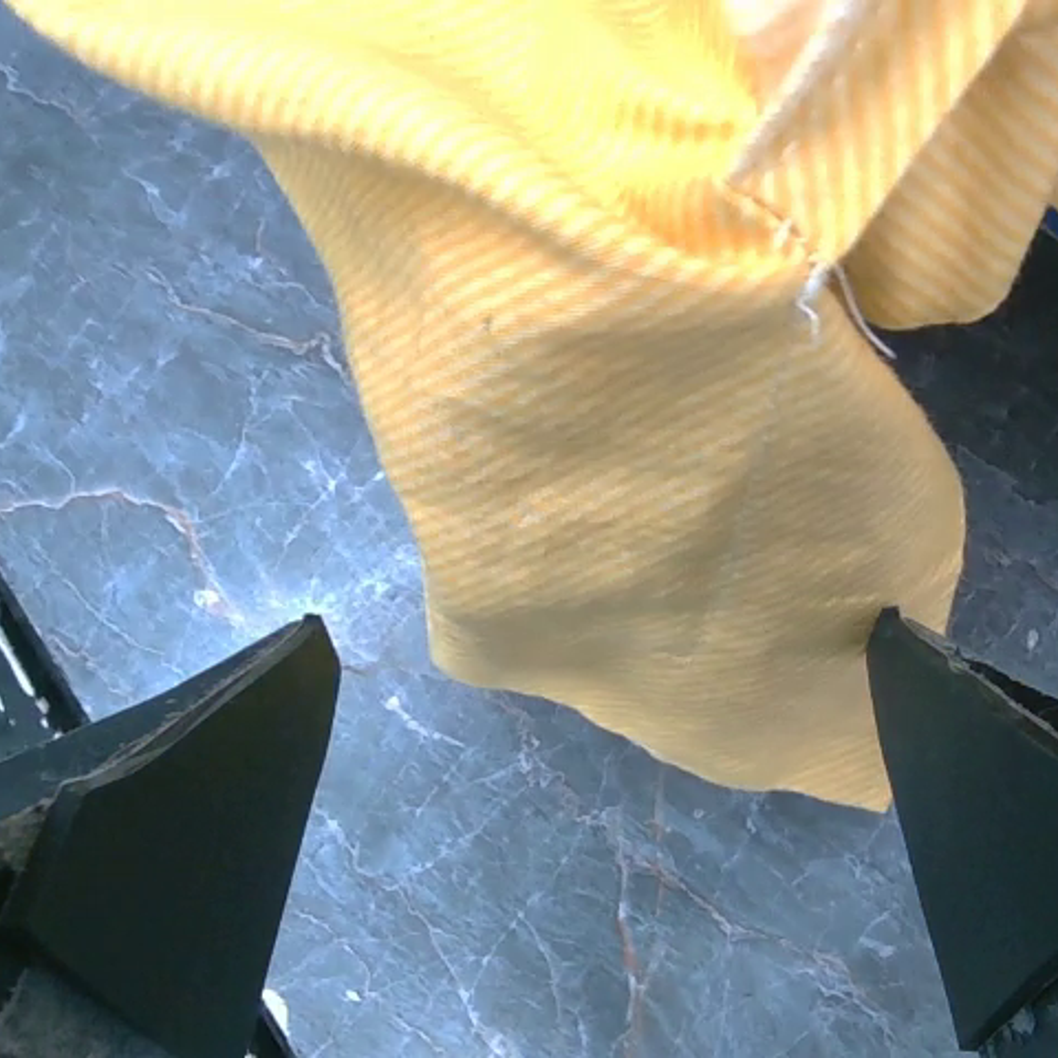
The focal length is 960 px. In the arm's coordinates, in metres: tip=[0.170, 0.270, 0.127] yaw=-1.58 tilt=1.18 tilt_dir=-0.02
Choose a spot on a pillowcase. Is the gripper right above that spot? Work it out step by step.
Pillowcase: pixel (651, 530)
Going straight down, the gripper lands at: (600, 639)
Offset right in the picture: about 0.006 m
Offset up in the picture: about 0.009 m
Picture right, in the arm's axes = (cos(yaw), sin(yaw)) = (cos(-1.58), sin(-1.58)) = (-0.009, -1.000)
Picture up, in the arm's axes = (-sin(yaw), cos(yaw)) = (1.000, -0.009)
Move = offset right * picture right + offset up * picture up = 0.006 * (-0.009, -1.000) + 0.009 * (1.000, -0.009) = (0.009, -0.006) m
Target = tip + move = (0.170, 0.270) + (0.009, -0.006) = (0.179, 0.264) m
Length of the move = sqrt(0.009^2 + (-0.006)^2) = 0.011 m
Lined up (within 0.02 m)? 0.011 < 0.02, so yes
